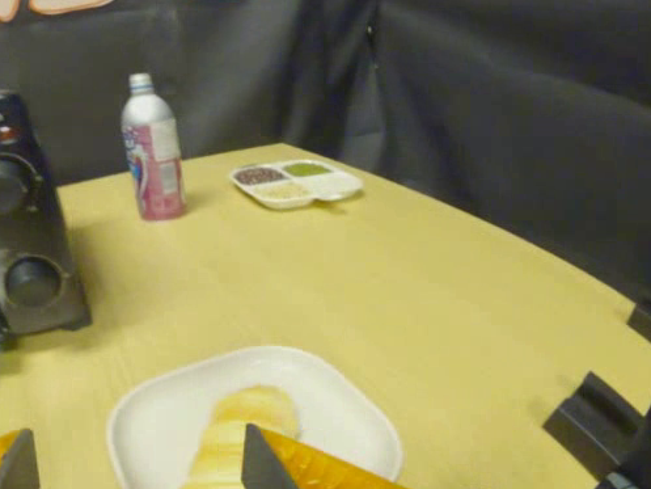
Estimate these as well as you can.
Camera-to-pink-labelled bottle at column 151, row 150 range in centimeters? Leave out the unit. Answer: 45.9
I'm checking: point column 36, row 290 further than 40 centimeters from the camera? (yes/no) Answer: no
Quick one: how much further out is the small white divided dish at column 296, row 182 than the white square plate at column 332, row 403 in centimeters? Leave out the unit. Answer: 33.1
